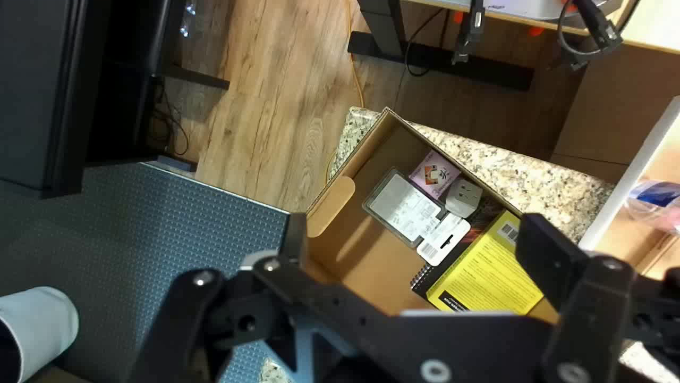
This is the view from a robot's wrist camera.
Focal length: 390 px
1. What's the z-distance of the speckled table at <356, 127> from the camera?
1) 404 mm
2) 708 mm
2
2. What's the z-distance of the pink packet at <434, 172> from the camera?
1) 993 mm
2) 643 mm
2
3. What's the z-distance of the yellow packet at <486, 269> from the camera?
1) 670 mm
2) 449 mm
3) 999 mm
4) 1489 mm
1
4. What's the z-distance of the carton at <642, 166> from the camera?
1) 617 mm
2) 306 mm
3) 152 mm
1
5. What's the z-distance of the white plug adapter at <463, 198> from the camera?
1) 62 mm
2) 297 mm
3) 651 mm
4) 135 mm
3
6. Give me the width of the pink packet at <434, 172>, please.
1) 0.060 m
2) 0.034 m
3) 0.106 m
1
